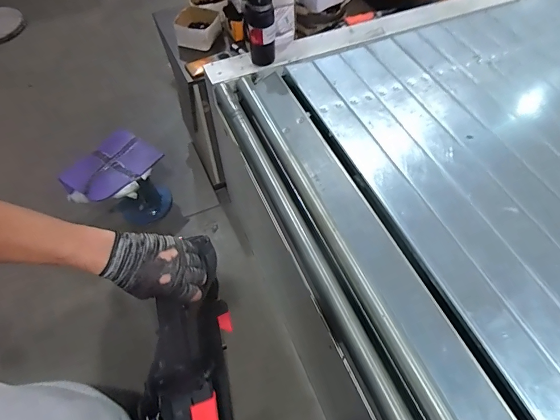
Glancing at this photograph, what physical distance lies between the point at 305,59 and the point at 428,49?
40.7 centimetres

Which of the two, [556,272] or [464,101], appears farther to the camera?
[464,101]

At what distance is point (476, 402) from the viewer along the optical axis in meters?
0.684

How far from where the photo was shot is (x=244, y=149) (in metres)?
1.022

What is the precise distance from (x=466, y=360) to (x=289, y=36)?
1077 millimetres

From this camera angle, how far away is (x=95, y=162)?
147.3 cm

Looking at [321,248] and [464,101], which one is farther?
[464,101]

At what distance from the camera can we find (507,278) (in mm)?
773

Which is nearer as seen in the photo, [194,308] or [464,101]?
[194,308]

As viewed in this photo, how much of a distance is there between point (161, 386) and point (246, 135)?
0.672 meters

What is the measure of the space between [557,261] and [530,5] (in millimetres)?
1100

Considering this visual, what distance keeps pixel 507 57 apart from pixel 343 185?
756 millimetres

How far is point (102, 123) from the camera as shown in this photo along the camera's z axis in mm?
1862

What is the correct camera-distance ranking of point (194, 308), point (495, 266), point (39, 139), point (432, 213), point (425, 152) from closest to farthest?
point (194, 308) < point (495, 266) < point (432, 213) < point (425, 152) < point (39, 139)

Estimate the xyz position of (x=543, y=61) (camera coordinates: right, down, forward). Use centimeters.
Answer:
(87.1, -49.2, 122.7)

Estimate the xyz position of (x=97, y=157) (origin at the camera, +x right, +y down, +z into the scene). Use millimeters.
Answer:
(-730, -208, 1482)

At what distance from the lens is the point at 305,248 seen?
32.74 inches

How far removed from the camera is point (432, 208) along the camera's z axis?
0.891m

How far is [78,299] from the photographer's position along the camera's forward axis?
59.25 inches

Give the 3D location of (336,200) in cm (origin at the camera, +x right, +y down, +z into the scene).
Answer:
(14.3, -2.5, 94.5)

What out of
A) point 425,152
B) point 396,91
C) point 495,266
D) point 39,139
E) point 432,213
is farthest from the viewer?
point 39,139

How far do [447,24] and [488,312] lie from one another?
1015 millimetres

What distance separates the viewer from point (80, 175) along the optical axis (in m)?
1.452
